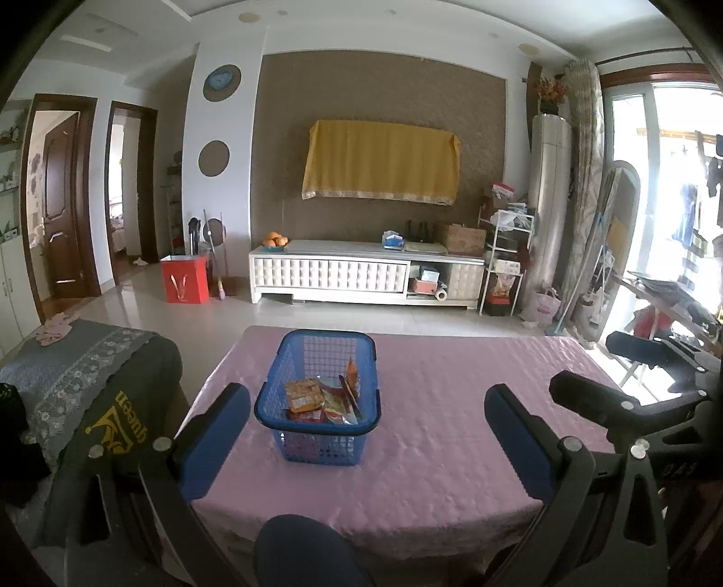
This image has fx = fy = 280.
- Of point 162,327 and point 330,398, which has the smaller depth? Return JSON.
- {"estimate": "point 330,398"}
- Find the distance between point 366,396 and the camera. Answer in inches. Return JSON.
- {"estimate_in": 17.8}
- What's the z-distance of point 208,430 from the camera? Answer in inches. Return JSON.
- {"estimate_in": 2.8}
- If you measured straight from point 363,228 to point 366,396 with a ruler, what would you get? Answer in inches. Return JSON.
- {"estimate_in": 70.5}
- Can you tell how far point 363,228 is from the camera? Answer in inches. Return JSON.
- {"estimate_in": 82.2}
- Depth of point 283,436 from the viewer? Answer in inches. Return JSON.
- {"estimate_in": 14.0}
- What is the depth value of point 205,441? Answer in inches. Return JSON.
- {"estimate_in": 2.7}
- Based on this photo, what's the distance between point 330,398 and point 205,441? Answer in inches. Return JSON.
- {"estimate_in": 17.1}
